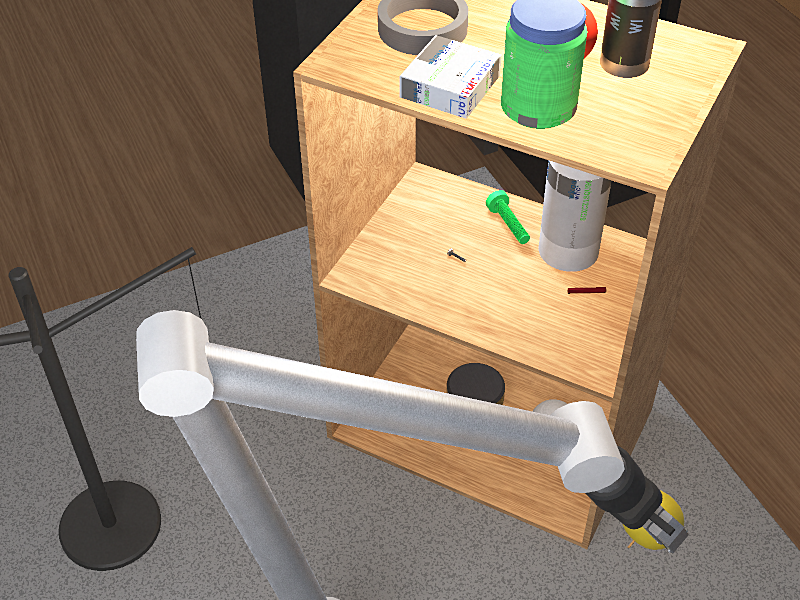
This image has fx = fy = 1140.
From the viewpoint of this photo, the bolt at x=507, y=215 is 1.45 meters away.
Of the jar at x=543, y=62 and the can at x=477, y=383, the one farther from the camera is the can.
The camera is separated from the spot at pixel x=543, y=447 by 1.01 meters.
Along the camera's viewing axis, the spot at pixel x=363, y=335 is 1.60 meters out.
